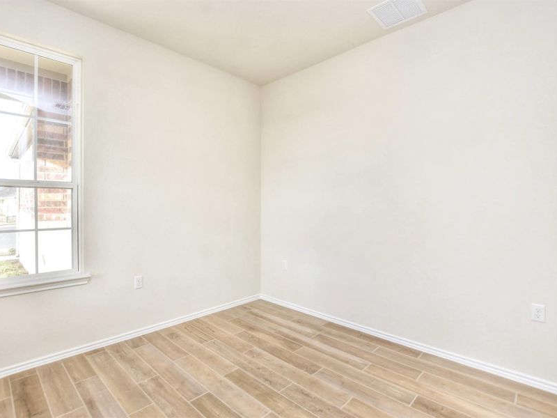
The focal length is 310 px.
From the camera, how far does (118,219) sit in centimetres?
263

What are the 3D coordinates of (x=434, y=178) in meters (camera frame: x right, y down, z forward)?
(1.24, -0.24, 2.51)

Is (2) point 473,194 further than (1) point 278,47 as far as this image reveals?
No

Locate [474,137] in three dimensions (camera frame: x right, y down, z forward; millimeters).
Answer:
(1435, -524, 2322)

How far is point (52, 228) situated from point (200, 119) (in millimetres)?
1703

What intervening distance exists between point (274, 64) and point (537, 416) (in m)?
3.45

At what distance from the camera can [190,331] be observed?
2858 millimetres

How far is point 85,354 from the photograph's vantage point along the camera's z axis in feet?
7.76

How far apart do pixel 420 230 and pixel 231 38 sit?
235 centimetres

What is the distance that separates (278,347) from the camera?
2.59 metres

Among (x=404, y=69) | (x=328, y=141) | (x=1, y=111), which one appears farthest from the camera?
(x=328, y=141)

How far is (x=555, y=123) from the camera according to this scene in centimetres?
203

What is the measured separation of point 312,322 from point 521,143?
7.52 ft

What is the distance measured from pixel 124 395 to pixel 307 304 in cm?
199

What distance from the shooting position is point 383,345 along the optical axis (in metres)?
2.66

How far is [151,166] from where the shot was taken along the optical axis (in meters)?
2.83

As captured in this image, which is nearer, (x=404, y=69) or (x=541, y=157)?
(x=541, y=157)

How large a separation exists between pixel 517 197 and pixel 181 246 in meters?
2.80

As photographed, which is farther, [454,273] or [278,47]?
[278,47]

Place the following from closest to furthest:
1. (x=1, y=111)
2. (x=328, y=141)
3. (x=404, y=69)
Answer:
(x=1, y=111) < (x=404, y=69) < (x=328, y=141)

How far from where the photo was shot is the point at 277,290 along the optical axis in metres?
3.73

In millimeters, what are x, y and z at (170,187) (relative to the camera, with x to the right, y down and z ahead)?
(-1066, -215, 2977)

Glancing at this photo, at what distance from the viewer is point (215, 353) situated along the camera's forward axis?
2.46 m
